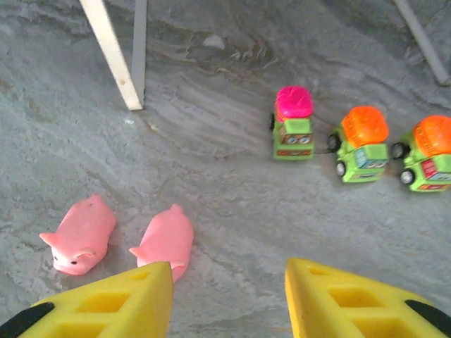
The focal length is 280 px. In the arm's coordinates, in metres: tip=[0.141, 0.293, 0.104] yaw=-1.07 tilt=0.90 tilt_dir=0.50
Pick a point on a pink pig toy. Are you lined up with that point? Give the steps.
Pink pig toy: at (79, 243)
Going straight down, the gripper lands at: (229, 288)
Gap right in the image ≈ -0.086 m
Gap up in the image ≈ 0.023 m
Image right, in the arm's axes = (cos(yaw), sin(yaw)) = (cos(-1.07), sin(-1.07)) = (0.480, -0.877)
Image up, in the arm's axes = (-sin(yaw), cos(yaw)) = (0.877, 0.480)
Move = gap right × image right + gap up × image up = -0.086 × (0.480, -0.877) + 0.023 × (0.877, 0.480) = (-0.021, 0.086) m
Goal = tip + move = (0.141, 0.293) + (-0.021, 0.086) = (0.120, 0.379) m
Distance to move = √((-0.021)² + 0.086²) = 0.089 m
Lined up (within 0.02 m)? 0.089 ≥ 0.02, so no
